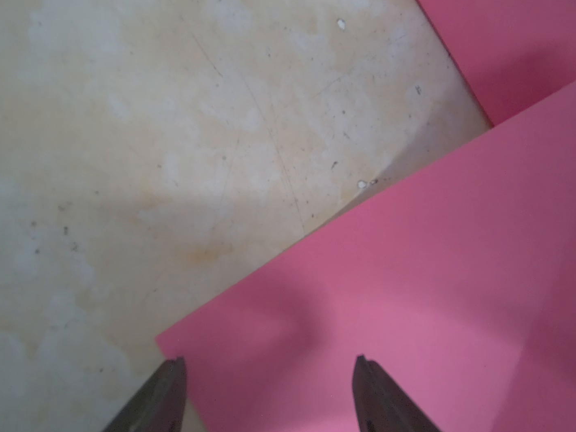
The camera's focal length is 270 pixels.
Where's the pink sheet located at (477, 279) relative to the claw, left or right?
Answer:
right
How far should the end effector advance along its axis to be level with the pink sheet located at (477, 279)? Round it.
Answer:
about 0.03 m
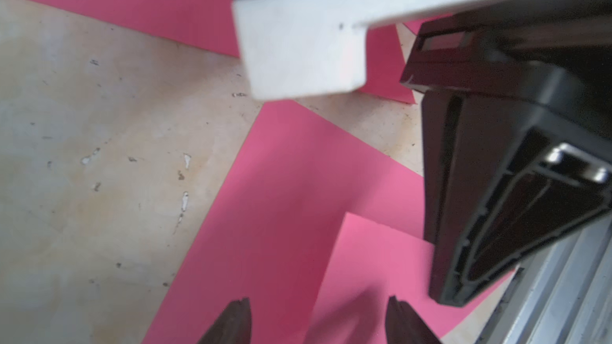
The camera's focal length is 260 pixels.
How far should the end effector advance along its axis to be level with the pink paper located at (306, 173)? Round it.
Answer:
about 0.08 m
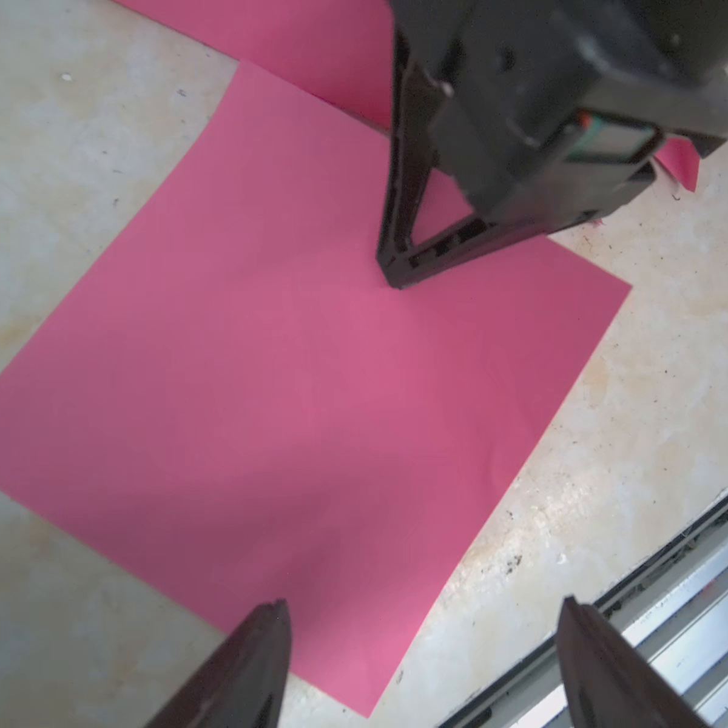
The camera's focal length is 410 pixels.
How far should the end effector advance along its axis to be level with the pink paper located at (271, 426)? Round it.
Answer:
about 0.08 m
